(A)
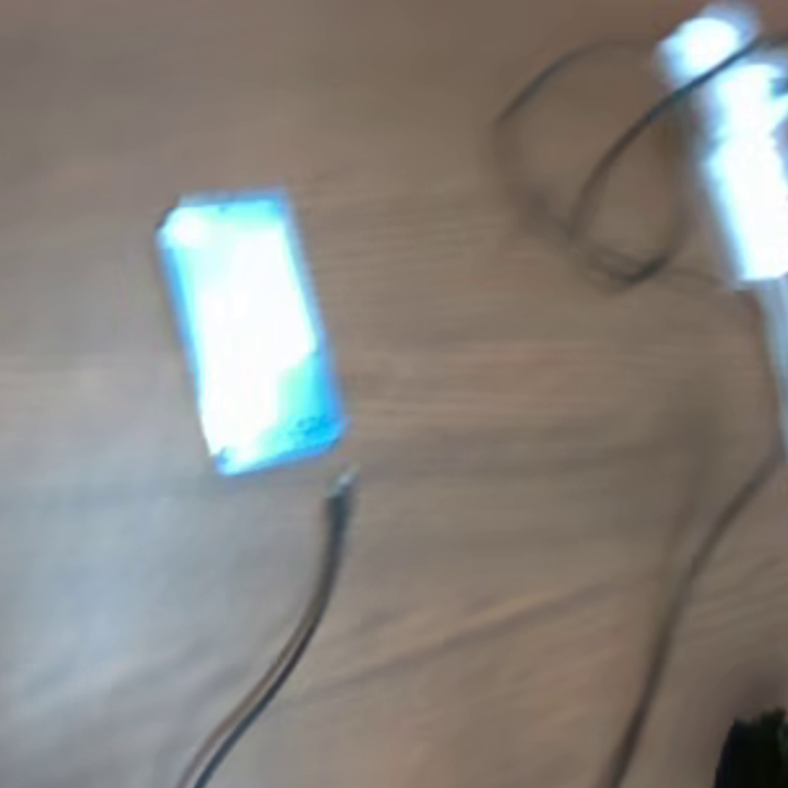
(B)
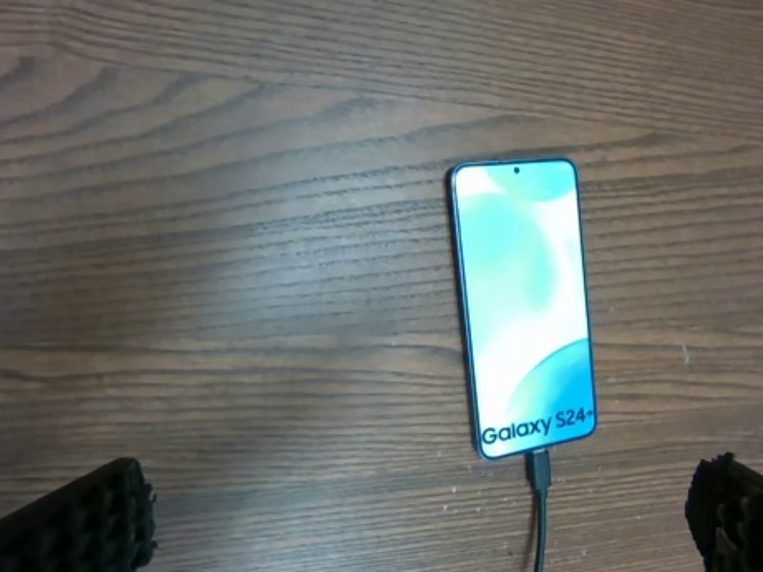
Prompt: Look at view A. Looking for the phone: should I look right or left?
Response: left

